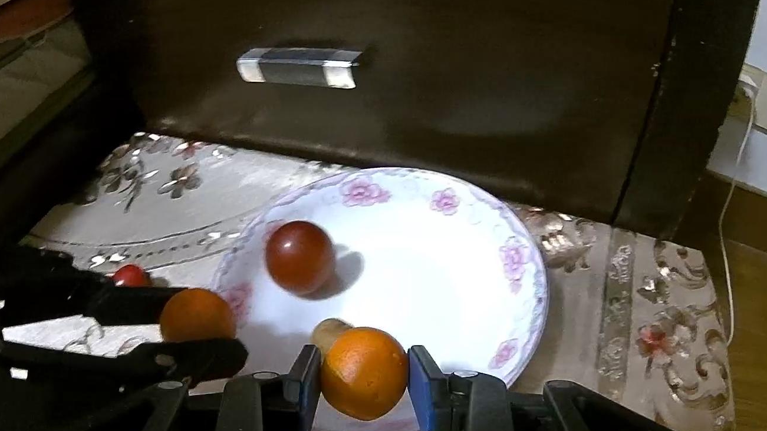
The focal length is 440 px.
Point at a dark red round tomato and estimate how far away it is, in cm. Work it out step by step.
Pixel: (300, 257)
Opposite edges: (280, 227), (320, 286)
Apparent size = √((320 − 280)² + (286 − 227)²) = 71 px
Actual size ≈ 4.0 cm
Distance from the camera = focal length × actual size ÷ apparent size = 440 × 4.0 ÷ 71 = 24.8 cm
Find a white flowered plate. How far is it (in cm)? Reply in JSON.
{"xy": [438, 264], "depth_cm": 25.7}
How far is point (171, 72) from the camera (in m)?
0.334
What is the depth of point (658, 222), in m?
0.244
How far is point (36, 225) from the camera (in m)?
0.340
